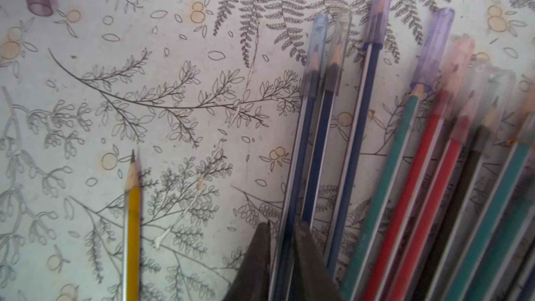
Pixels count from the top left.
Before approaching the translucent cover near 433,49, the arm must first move 8.5 centimetres to the right and 7.2 centimetres up.
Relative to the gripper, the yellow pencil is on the left.
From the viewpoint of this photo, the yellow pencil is 10.5 centimetres away.
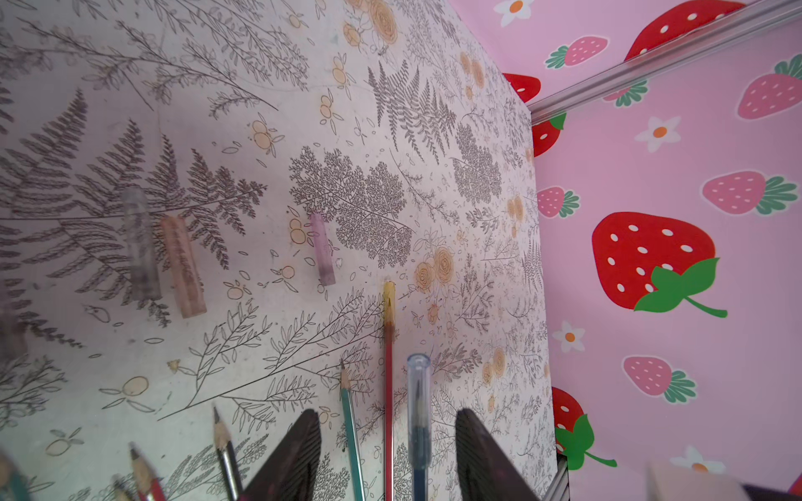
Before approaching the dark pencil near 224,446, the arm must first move 8.6 centimetres to the left and 5.8 centimetres down.
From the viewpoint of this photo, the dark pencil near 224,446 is 14.5 centimetres away.
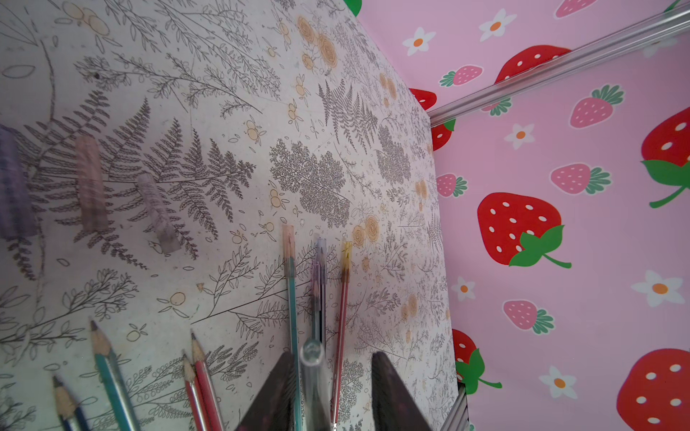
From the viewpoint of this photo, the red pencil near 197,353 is 15.6 centimetres away.
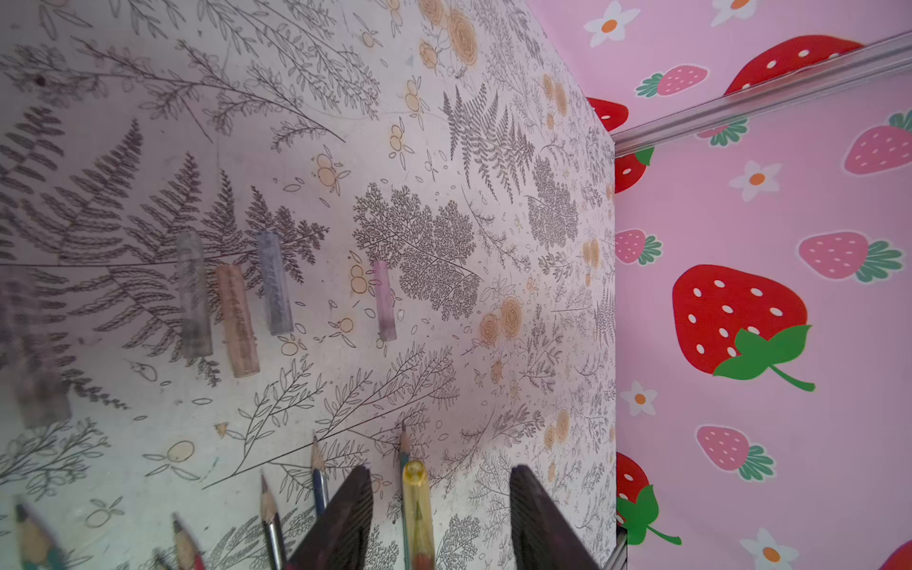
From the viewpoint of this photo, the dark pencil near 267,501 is 14.6 centimetres away.
